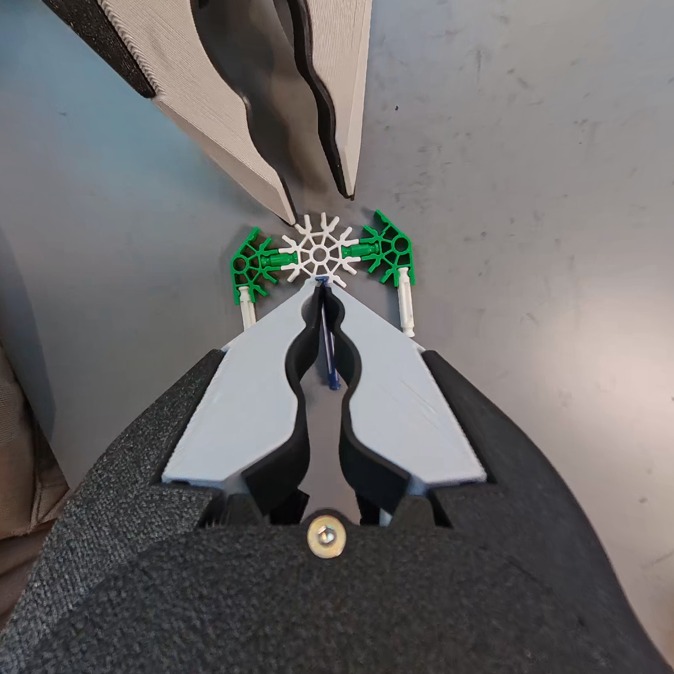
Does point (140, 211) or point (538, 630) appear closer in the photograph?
point (538, 630)

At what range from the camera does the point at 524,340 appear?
0.165m

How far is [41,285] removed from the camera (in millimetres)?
162

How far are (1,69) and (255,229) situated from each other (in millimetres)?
140

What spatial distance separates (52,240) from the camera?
6.23 inches

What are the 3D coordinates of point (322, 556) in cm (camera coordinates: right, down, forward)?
(-0.2, 3.3, 5.3)

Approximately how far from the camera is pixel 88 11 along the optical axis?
7.6 centimetres

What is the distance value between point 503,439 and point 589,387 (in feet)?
0.422

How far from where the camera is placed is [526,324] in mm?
164

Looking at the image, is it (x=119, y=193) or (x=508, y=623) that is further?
(x=119, y=193)

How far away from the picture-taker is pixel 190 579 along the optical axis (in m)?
0.048

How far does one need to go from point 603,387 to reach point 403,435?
0.488 ft

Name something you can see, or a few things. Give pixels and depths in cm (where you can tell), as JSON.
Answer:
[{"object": "white snowflake connector", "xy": [319, 255], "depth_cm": 16.0}, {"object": "thin blue rod", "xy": [329, 349]}]

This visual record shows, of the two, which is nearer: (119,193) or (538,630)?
(538,630)

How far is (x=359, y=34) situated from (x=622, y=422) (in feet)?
0.665

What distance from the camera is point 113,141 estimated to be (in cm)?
15.1

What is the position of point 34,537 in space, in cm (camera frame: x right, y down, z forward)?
(-17.4, 11.4, 19.1)

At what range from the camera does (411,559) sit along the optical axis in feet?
0.168
